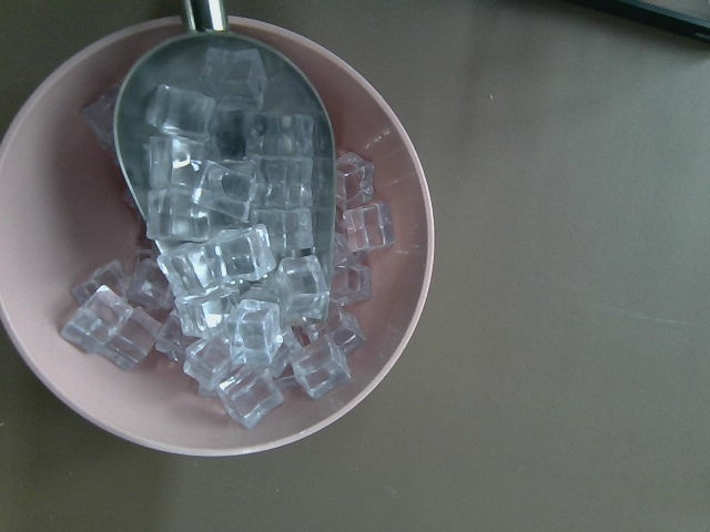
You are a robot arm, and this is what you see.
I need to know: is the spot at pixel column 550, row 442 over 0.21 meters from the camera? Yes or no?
yes
